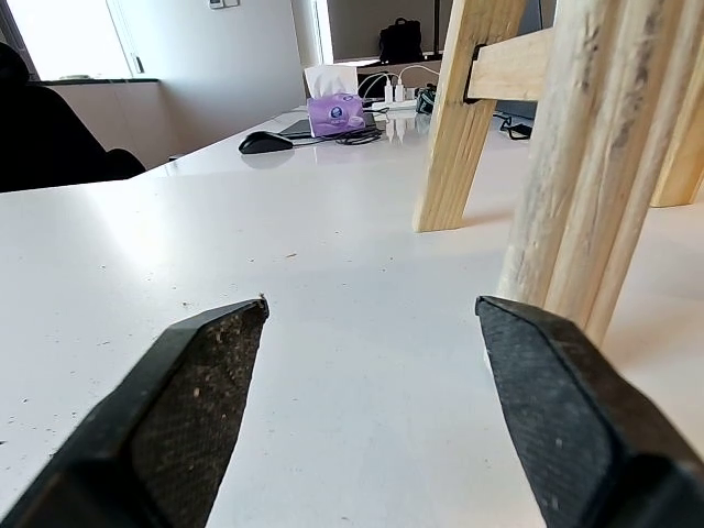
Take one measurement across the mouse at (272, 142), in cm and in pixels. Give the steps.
True size ≈ 10.6 cm
Edges: (242, 142), (292, 142)
Apparent size = 292 - 242 = 50 px
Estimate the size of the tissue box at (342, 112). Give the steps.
True size ≈ 12.0 cm
Edges: (309, 118), (362, 110)
Apparent size = sqrt((362 - 309)^2 + (118 - 110)^2) = 54 px
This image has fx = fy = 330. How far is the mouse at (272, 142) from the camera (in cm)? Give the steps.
Depth = focal length * true size / apparent size = 330 * 10.6 / 50 = 70.0 cm
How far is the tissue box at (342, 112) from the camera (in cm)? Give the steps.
Depth = focal length * true size / apparent size = 330 * 12.0 / 54 = 73.3 cm
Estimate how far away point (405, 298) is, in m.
0.215
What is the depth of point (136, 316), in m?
0.214
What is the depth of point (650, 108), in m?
0.097
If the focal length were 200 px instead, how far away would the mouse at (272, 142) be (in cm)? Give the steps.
Depth = focal length * true size / apparent size = 200 * 10.6 / 50 = 42.4 cm
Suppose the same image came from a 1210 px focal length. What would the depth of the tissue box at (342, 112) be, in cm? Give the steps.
Depth = focal length * true size / apparent size = 1210 * 12.0 / 54 = 268.9 cm
